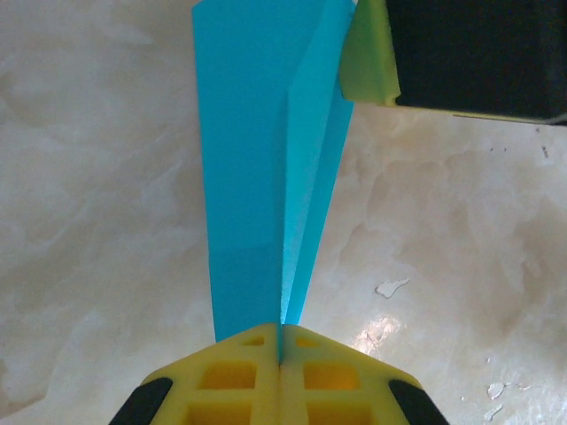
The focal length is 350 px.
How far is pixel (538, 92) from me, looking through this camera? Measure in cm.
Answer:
The camera is 7.1 cm from pixel (538, 92).
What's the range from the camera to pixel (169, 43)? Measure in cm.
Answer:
Estimated at 13.9 cm.
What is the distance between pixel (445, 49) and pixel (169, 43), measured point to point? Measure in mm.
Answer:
Roughly 105 mm in a straight line.
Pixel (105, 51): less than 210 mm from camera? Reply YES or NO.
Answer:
YES.
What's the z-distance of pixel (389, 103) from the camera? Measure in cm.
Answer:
Depth: 9.2 cm.
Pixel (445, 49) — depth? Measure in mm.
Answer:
That's 81 mm.
